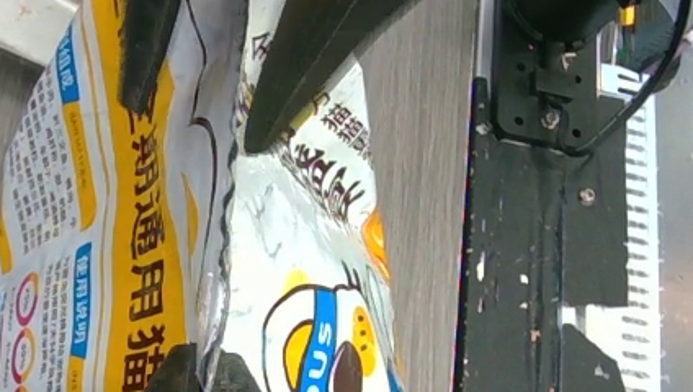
[request] How far back from the lens is the spot at 476,366?
[reply] 0.43 m
[request] Which is further off, the spot at 401,138 or the spot at 64,351?
[reply] The spot at 401,138
[request] What depth would a depth sensor at the camera report for the spot at 669,389?
[reply] 0.46 m
[request] Work out how far the spot at 474,10 is from the camera's viewpoint.
[reply] 0.52 m
[request] So how far away from us is the spot at 414,133 in this picture?
[reply] 0.48 m
